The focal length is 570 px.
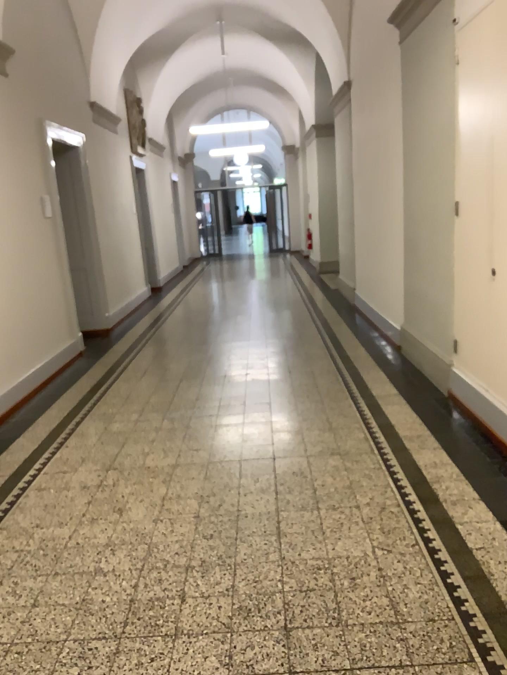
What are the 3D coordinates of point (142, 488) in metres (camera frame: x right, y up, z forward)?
(-0.62, -0.85, 3.15)

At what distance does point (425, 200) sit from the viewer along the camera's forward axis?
14.9ft

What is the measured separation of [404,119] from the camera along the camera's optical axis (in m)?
4.81

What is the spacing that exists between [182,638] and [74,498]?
128 cm

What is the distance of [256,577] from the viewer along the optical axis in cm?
233

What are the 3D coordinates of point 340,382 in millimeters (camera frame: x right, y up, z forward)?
(721, -393, 4734)

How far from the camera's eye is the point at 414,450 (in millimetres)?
3363

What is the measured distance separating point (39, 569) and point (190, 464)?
1109 millimetres

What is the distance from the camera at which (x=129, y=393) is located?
4836mm

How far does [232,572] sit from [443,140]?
3.24m

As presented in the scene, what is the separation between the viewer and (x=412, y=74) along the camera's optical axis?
177 inches

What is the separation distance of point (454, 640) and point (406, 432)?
5.84 ft

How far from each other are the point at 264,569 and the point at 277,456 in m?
1.10

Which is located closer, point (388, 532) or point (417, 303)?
point (388, 532)

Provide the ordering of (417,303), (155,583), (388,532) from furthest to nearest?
(417,303) > (388,532) > (155,583)

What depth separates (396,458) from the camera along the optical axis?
10.8ft

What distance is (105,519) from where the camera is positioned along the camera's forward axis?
9.32 feet

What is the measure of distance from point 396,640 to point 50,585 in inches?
55.4

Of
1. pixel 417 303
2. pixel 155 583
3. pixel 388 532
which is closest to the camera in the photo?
pixel 155 583

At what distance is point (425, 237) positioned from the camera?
4621 mm

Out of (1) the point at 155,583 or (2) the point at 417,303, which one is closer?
(1) the point at 155,583

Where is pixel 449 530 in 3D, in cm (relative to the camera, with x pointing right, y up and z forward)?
(88, -88, 256)
